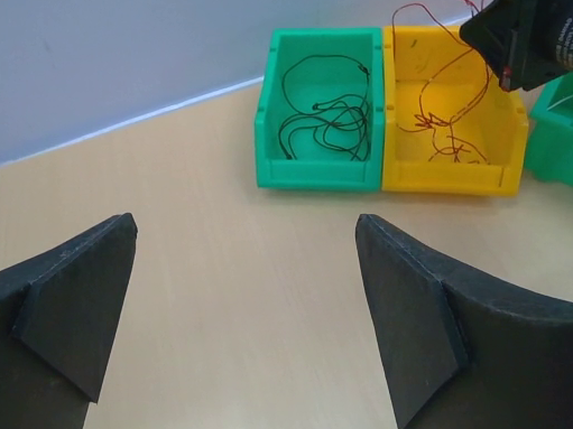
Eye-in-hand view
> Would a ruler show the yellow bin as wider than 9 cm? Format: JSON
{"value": true}
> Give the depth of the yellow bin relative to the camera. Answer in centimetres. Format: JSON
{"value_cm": 46.9}
